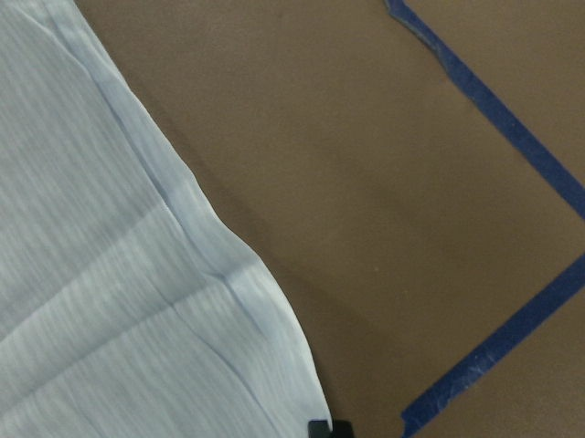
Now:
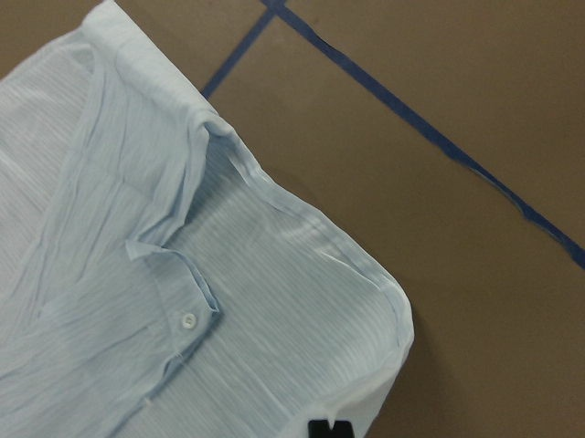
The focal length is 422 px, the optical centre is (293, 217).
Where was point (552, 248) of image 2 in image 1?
[425, 63]
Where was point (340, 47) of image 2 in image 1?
out of view
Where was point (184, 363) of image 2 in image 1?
out of view
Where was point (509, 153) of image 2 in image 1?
out of view
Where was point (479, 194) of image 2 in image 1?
out of view
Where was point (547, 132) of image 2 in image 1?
out of view
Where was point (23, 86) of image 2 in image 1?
out of view
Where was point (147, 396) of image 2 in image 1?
out of view
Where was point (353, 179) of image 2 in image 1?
out of view
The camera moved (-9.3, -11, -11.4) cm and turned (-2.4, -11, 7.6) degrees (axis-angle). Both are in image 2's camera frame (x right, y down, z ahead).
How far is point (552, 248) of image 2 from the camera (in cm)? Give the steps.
Same point in image 1: (425, 63)
Lens distortion: small
With the camera's turn undone = (425, 63) rotated by (2.4, 11, -7.6) degrees = (498, 6)
Shift in y = 6 − 248 = -242 px
Pixels from centre = 6 − 217 = -211 px
Depth = (focal length × move down − pixels from centre × move ahead) ÷ shift = (422 × (-11) − (-211) × (-11.4)) ÷ (-242) = (-4642 − 2405.4) ÷ (-242) = -7047.4 ÷ (-242) = 29.1 cm
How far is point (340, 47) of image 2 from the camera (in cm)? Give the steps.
Same point in image 1: out of view, so can't triangulate
Depth by eye ≈ 34.1 cm
